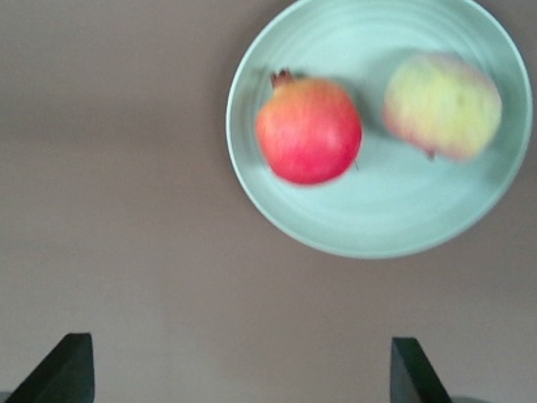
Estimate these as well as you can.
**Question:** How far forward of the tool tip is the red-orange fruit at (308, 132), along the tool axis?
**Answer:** Approx. 19.4 centimetres

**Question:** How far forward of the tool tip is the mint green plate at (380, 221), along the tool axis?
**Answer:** Approx. 26.7 centimetres

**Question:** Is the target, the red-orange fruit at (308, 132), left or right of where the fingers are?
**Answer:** Right

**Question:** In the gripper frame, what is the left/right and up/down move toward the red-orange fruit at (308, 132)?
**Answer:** 3.2 centimetres right, 5.9 centimetres up

